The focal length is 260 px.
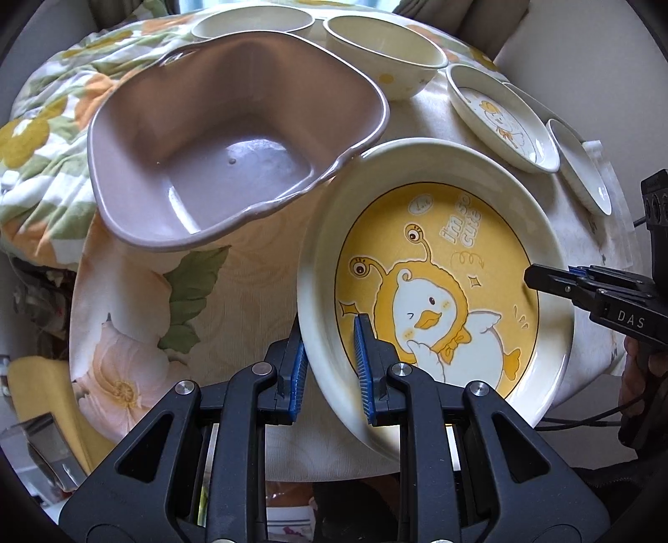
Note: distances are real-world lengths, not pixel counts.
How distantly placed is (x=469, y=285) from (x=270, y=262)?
0.12m

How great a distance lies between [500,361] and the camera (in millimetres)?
131

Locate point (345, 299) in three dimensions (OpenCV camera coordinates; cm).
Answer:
(0.6, 2.1, 12.9)

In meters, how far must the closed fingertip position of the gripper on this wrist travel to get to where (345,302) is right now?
0.01

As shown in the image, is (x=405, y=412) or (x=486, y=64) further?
(x=486, y=64)

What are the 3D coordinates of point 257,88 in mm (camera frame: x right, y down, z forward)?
(-57, -124, 154)

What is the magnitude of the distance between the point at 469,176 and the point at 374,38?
172mm

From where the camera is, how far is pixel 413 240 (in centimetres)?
14.8

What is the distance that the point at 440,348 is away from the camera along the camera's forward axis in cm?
13.0

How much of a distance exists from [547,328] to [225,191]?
244 mm

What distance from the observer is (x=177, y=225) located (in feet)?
0.41

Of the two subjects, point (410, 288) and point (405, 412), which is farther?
point (410, 288)

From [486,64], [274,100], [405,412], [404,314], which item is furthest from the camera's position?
[486,64]

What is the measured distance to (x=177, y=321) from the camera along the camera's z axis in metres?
0.12

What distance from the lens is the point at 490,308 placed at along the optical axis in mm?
143

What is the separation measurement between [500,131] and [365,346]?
0.968ft

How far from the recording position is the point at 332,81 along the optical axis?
0.416 ft

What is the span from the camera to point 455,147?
5.75 inches

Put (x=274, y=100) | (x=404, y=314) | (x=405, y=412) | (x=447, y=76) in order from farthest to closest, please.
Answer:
1. (x=447, y=76)
2. (x=274, y=100)
3. (x=404, y=314)
4. (x=405, y=412)

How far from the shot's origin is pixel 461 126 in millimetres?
215

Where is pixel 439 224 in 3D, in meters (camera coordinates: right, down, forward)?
(0.067, -0.021, 0.155)

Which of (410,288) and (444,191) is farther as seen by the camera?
(444,191)

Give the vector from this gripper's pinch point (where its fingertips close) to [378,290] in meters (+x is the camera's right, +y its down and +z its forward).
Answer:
(0.023, -0.017, 0.004)

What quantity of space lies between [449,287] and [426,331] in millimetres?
31

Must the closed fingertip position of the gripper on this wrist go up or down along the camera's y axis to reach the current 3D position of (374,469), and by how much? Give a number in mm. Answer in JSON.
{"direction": "down", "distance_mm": 83}

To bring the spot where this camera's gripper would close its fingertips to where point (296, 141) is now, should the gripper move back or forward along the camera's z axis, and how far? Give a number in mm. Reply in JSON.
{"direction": "forward", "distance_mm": 32}

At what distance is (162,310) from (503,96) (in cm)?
43.2
